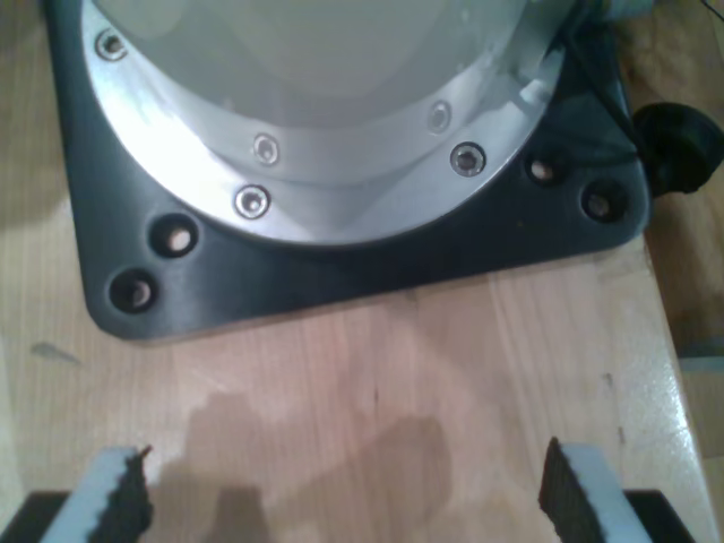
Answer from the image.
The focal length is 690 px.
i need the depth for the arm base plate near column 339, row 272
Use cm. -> Roughly 17.8 cm from the viewpoint.
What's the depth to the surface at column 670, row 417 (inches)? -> 7.0 in, roughly.
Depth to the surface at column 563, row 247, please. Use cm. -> Roughly 17.8 cm from the viewpoint.
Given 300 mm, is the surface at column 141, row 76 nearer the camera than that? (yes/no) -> Yes
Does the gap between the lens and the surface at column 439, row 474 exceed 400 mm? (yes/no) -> No
